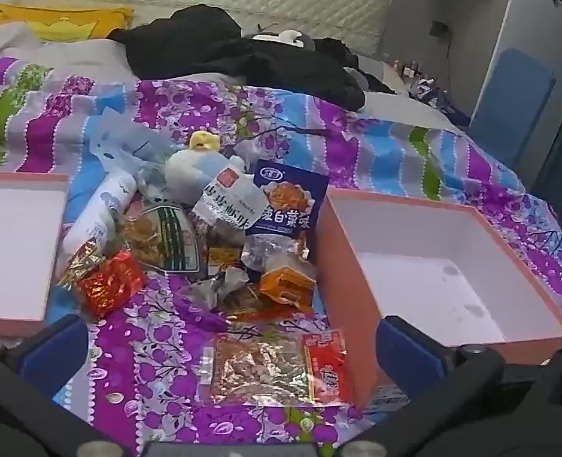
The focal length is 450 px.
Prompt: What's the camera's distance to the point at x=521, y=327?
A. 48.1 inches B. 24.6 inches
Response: B

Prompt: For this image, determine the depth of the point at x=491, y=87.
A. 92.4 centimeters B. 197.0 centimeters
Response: B

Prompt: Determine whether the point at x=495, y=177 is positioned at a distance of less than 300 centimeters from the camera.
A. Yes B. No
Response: A

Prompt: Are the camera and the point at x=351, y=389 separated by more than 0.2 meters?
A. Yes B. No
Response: A

